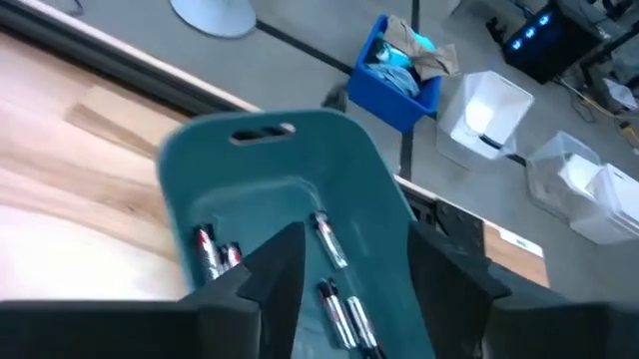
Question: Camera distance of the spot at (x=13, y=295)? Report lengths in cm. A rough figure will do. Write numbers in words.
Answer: seventeen centimetres

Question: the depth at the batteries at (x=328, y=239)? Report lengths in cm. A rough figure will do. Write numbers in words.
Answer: twenty-five centimetres

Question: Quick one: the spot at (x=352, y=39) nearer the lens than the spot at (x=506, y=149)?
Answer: nope

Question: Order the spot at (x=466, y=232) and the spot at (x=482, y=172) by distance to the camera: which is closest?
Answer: the spot at (x=466, y=232)

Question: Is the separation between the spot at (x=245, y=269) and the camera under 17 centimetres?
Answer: yep

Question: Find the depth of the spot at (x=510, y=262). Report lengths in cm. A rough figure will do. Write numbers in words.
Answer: thirty-four centimetres

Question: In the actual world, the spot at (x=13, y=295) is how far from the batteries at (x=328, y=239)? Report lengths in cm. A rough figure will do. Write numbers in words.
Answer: nineteen centimetres

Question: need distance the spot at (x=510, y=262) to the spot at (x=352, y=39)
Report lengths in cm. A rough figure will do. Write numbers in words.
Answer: one hundred eighty-nine centimetres

